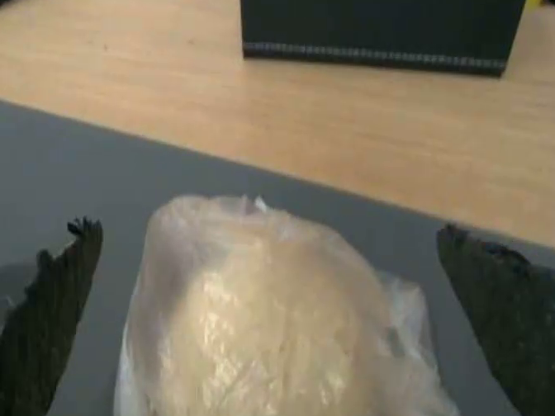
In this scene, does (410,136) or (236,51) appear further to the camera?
(236,51)

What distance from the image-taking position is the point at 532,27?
1.171 ft

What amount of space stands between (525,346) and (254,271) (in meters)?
0.066

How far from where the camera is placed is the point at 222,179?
24.1 cm

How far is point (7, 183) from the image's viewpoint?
245 mm

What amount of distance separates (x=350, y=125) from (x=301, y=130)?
0.032 m

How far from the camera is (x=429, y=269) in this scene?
0.196 m

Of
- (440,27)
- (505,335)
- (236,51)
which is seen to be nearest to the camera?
(505,335)

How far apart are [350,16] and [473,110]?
0.324 ft

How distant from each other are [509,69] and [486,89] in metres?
0.031

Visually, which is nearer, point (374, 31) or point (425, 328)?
point (425, 328)

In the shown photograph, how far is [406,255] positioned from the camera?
0.202 metres

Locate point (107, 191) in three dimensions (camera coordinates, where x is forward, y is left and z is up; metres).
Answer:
(0.237, 0.104, 0.008)

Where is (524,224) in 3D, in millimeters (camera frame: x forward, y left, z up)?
(214, -123, -7)

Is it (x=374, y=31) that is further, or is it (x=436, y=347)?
(x=374, y=31)

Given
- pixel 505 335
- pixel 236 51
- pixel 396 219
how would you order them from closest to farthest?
1. pixel 505 335
2. pixel 396 219
3. pixel 236 51

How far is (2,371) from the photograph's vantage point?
67 millimetres

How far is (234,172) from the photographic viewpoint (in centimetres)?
24.6

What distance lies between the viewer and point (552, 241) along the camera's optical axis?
20.6 cm

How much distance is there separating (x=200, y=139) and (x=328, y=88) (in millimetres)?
101

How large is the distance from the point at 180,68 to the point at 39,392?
284mm

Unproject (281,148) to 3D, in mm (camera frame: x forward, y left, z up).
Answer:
(260, -2, 28)

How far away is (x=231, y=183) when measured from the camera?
239 mm
